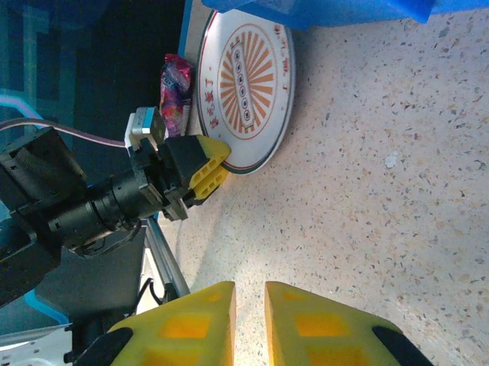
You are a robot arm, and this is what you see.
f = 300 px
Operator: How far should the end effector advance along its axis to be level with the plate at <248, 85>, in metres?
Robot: Around 0.251 metres to go.
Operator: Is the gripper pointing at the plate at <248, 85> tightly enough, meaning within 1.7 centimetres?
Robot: no
